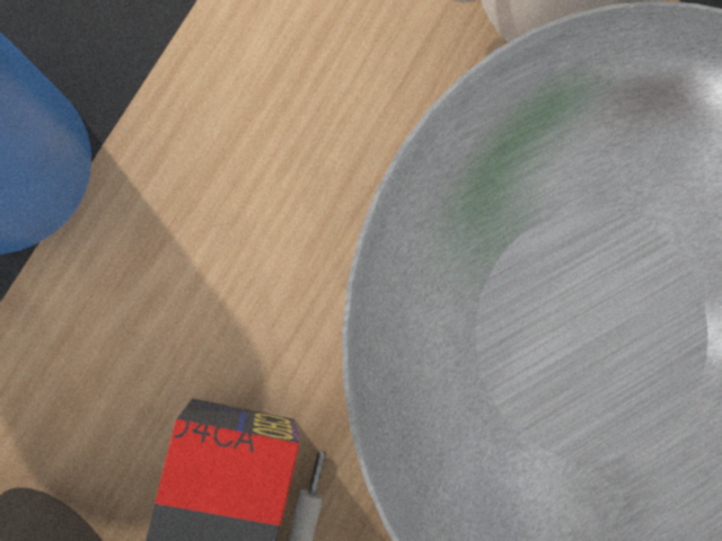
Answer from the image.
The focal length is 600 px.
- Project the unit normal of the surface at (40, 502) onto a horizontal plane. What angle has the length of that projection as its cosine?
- 0 degrees
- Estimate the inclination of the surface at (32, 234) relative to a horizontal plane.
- 90 degrees
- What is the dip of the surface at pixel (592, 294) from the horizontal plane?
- 0 degrees
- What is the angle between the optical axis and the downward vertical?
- 9 degrees
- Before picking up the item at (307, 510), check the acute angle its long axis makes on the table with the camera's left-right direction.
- 76 degrees
